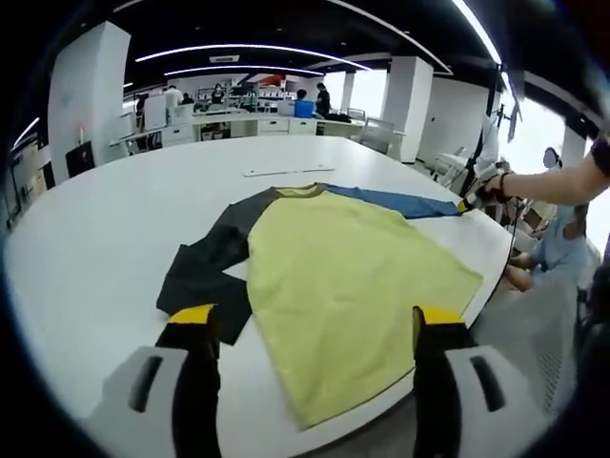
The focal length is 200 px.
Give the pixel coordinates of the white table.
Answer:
(114, 219)

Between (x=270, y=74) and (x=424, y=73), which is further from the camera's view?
(x=270, y=74)

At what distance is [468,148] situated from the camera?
3398 millimetres

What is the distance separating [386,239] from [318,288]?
0.560ft

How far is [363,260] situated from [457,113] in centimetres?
532.4

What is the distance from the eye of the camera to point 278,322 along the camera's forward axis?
198 mm

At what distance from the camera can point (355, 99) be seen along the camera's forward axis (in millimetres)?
5381

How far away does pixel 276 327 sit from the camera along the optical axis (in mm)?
192

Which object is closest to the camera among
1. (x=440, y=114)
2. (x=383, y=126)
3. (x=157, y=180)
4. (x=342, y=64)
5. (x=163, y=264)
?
(x=163, y=264)

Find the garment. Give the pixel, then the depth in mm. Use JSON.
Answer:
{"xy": [353, 277], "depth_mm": 267}

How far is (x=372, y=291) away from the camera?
248 millimetres

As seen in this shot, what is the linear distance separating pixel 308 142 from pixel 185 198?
731 millimetres

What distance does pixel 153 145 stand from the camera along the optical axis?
210.4cm

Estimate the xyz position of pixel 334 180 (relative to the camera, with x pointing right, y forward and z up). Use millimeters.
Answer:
(58, 560, 124)

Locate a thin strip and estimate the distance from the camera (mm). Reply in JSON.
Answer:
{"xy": [286, 172], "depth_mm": 574}

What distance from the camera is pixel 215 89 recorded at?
416.4 cm

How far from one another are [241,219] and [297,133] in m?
2.360

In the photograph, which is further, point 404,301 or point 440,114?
point 440,114

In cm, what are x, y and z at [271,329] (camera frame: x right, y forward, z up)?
(-4.5, 19.0, -11.1)

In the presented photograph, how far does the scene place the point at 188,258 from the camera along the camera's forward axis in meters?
0.236
